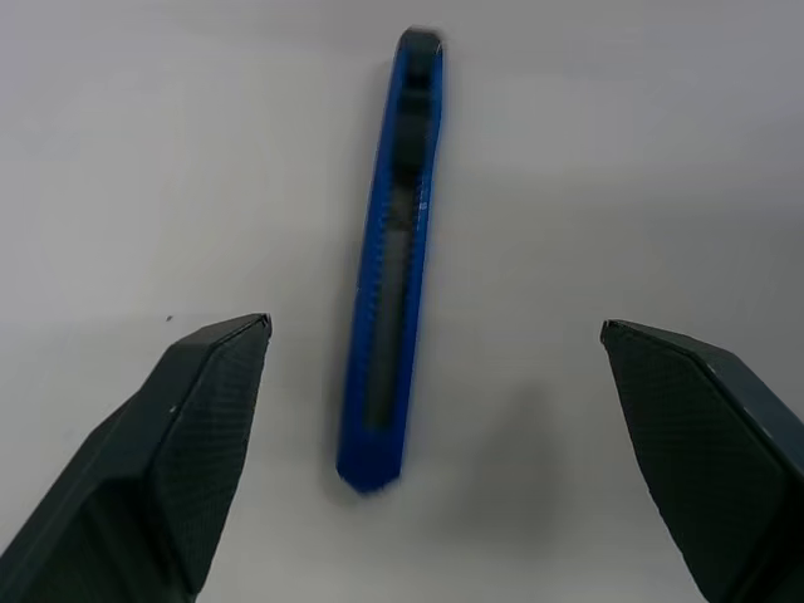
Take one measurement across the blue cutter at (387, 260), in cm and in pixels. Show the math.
True span: about 1.5 cm
Edge pixels: (362, 258), (423, 265)
Span in the image = sqrt((423 - 362)^2 + (265 - 258)^2) = 61 px
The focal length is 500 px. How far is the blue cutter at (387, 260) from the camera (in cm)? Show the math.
Depth = focal length * true span / span in the image = 500 * 1.5 / 61 = 12.3 cm
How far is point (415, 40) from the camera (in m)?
0.14
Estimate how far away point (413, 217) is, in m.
0.12
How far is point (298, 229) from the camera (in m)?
0.12
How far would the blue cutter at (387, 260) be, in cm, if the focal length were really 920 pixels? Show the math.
Depth = focal length * true span / span in the image = 920 * 1.5 / 61 = 22.6 cm
